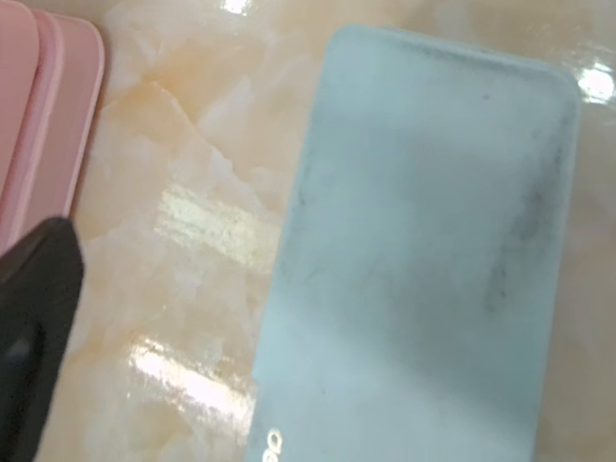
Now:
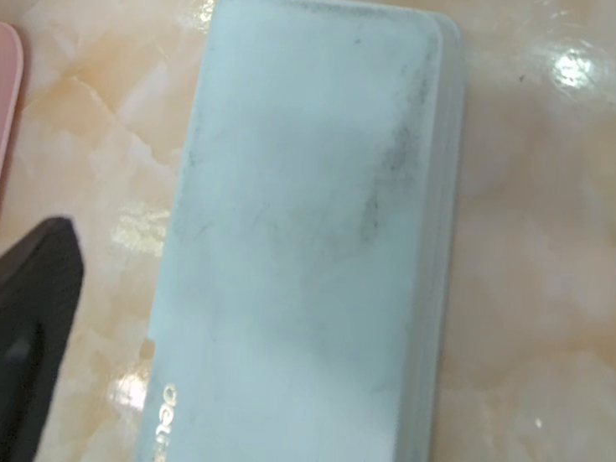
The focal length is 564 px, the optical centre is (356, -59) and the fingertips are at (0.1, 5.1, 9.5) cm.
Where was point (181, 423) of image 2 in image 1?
out of view
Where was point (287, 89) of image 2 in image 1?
[406, 139]
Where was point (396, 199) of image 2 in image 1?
[526, 271]
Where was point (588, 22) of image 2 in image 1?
out of view
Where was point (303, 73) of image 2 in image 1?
[424, 124]
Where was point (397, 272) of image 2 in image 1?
[527, 346]
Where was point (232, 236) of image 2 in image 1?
[344, 284]
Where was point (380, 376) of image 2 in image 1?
[512, 440]
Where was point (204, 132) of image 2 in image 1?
[315, 172]
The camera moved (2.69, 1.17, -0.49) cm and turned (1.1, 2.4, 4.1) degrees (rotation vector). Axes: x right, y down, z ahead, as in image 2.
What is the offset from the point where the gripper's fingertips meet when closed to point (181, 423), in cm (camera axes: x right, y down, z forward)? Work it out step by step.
Match in image 1: out of view, so can't triangulate
Estimated depth ~ 12.7 cm
Right of the camera ~ -3.9 cm
Down from the camera ~ 10.1 cm
From the fingertips = (right, down, depth) - fingertips = (-3.9, 10.1, 12.7) - (0.1, 5.1, 9.5) = (-4.0, 5.0, 3.2) cm
Between the fingers? no
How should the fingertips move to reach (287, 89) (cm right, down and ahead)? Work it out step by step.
Match in image 1: (406, 139)
Lens distortion: small
Without the rotation = (406, 139) rotated by (-1.1, -2.4, -4.1) degrees = (397, 147)
Parallax in x = 397 - 287 = 110 px
Pixels from centre = 397 - 356 = 41 px
Depth = (focal length * move right - pixels from centre * move ahead) / parallax = (564 * 2.69 - 41 * (-0.49)) / 110 = (1517.16 - (-20.09)) / 110 = 1537.25 / 110 = 14.0 cm
Right of the camera ~ -1.7 cm
Down from the camera ~ 3.4 cm
From the fingertips = (right, down, depth) - fingertips = (-1.7, 3.4, 14.0) - (0.1, 5.1, 9.5) = (-1.8, -1.7, 4.5) cm
Between the fingers? no
